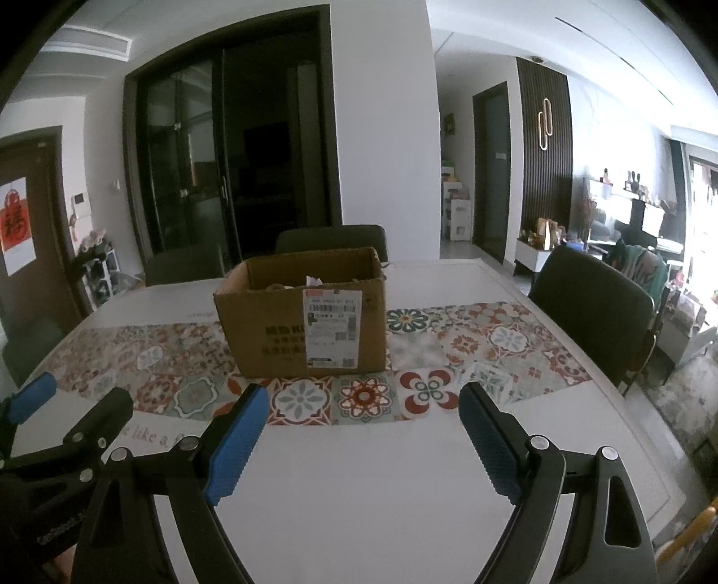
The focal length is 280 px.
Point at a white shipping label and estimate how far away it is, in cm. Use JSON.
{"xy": [332, 313], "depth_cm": 35.8}
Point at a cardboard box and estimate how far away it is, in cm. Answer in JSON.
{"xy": [265, 323], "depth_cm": 36.0}
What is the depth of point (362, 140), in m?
1.350
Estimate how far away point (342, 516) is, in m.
0.222
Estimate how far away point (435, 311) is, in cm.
57.1
